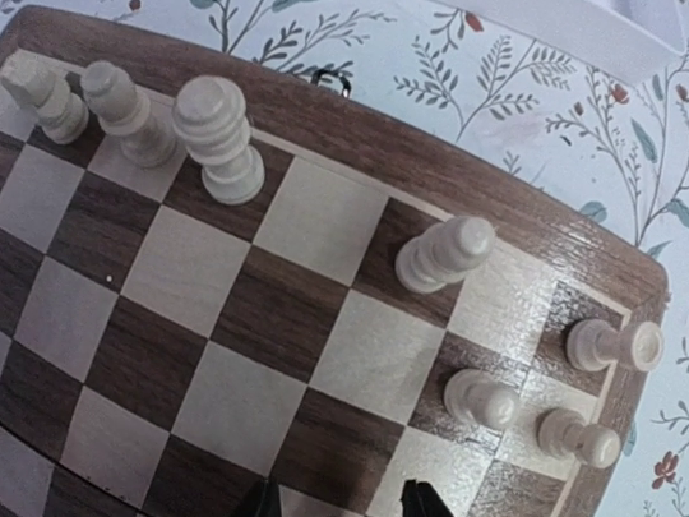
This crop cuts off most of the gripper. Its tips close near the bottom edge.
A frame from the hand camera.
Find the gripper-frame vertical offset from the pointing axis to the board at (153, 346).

up 2.0 cm

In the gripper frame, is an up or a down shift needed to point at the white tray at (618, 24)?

up

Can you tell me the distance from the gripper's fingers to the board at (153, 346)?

6.7 cm

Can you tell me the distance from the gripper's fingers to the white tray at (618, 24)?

20.2 cm

